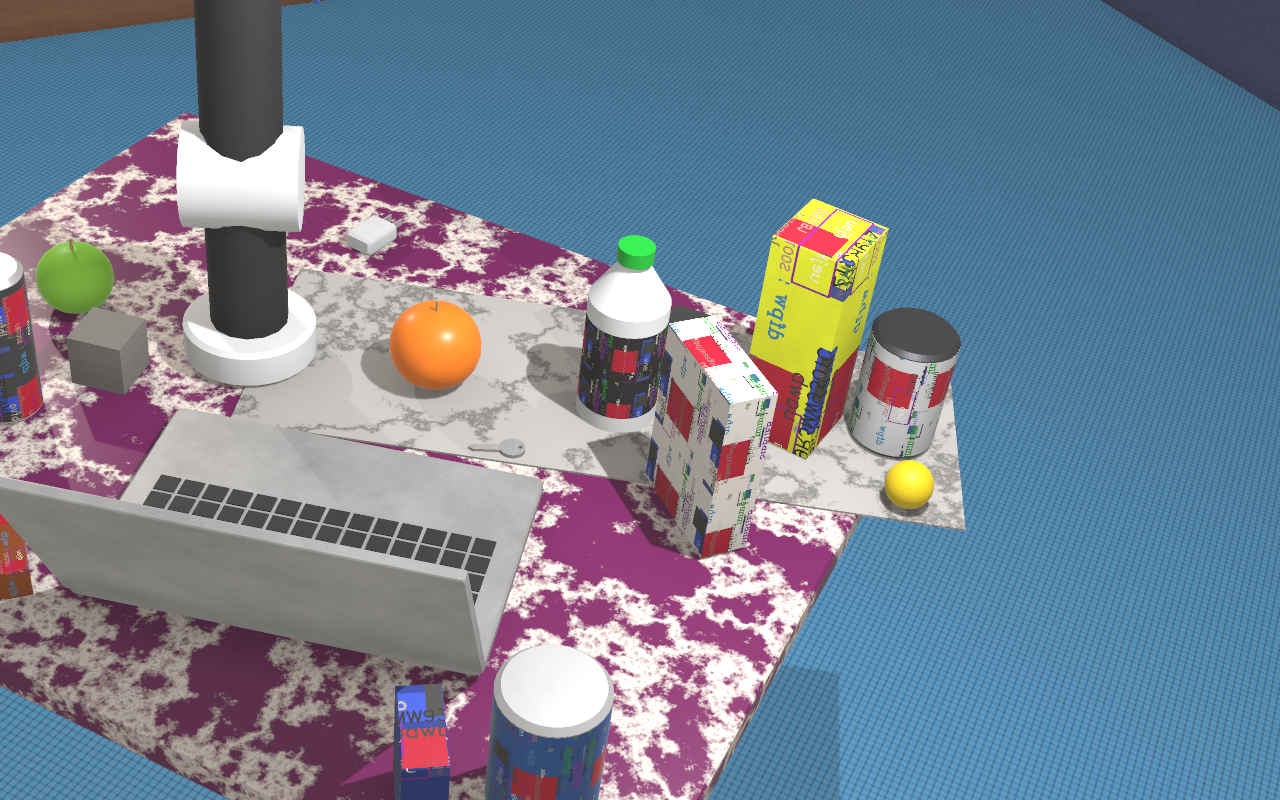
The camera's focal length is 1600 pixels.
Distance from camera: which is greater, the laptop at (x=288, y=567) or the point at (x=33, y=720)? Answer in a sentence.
Given the laptop at (x=288, y=567) and the point at (x=33, y=720), the farther one from the lens is the point at (x=33, y=720).

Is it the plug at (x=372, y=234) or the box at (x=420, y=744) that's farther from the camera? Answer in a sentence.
Looking at the plug at (x=372, y=234) and the box at (x=420, y=744), the one further back is the plug.

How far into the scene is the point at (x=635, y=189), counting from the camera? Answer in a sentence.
From the viewpoint of this photo, the point at (x=635, y=189) is 3.24 m away.

